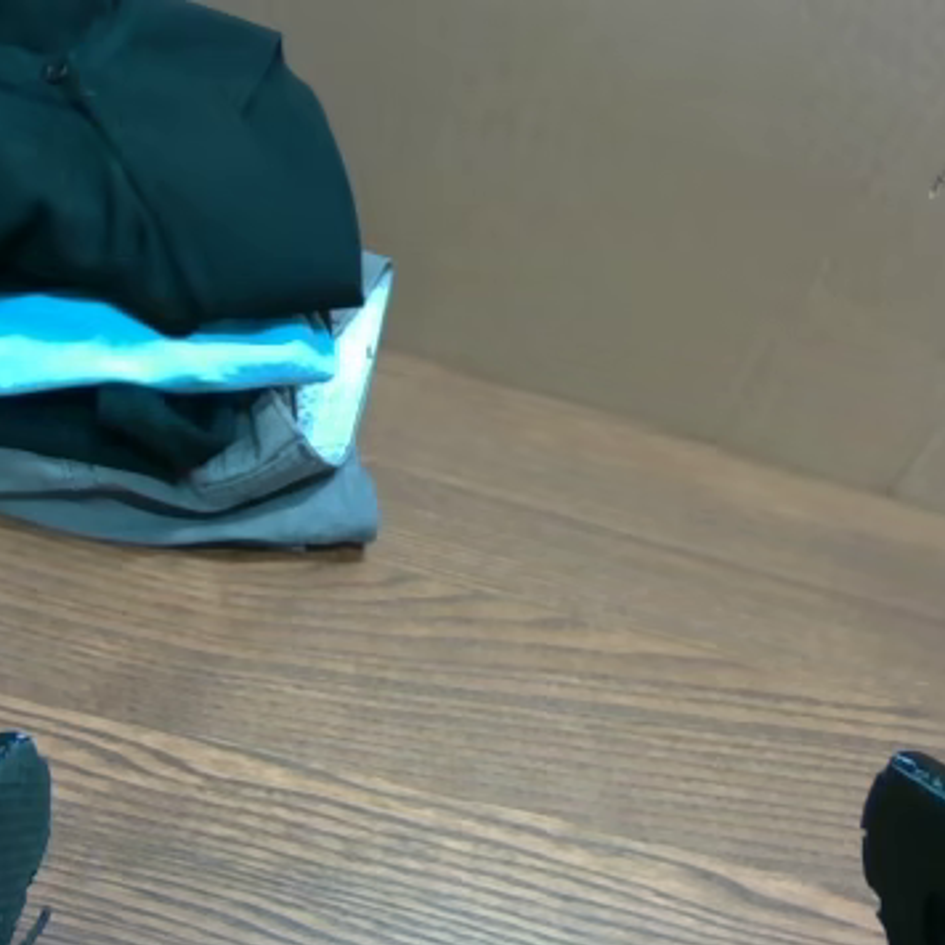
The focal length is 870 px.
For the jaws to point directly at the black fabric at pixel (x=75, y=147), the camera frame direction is up.
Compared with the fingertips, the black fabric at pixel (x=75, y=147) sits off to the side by 141 millimetres to the left.
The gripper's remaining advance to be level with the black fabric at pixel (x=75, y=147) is 259 millimetres.
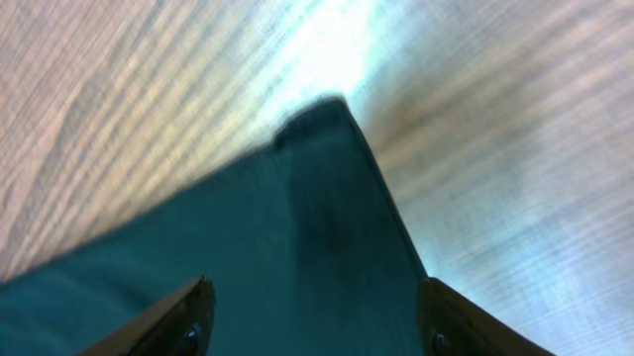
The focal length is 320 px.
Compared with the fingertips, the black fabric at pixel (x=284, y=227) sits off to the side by 16 millimetres to the left.
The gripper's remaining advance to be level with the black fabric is 69 millimetres.
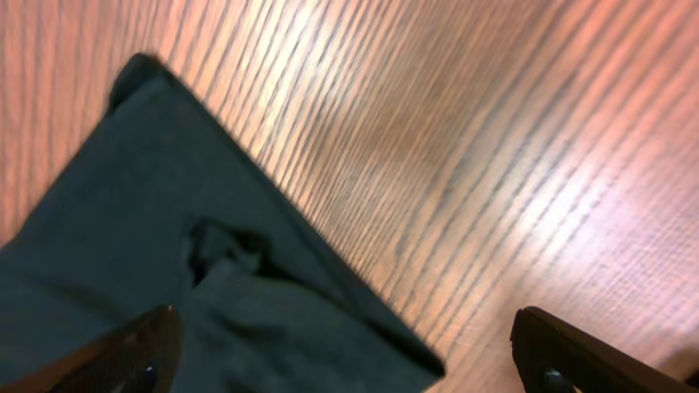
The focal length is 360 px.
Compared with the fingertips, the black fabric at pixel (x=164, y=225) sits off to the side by 115 millimetres to the left.
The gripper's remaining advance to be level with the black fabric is 122 millimetres.
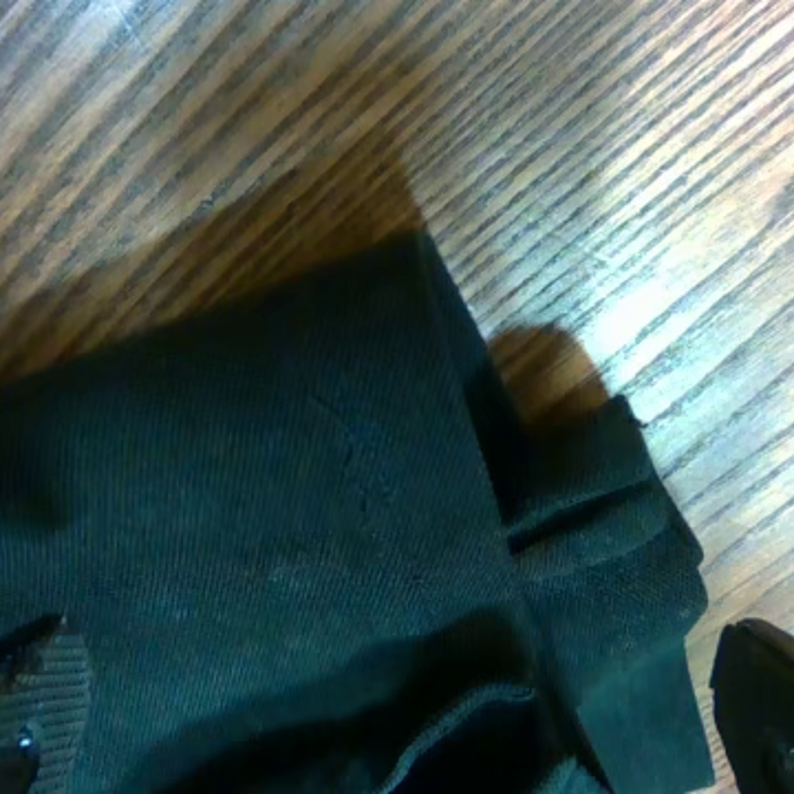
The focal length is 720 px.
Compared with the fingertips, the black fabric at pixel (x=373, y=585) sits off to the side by 4 millimetres to the left.
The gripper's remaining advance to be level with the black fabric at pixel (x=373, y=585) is 22 millimetres.
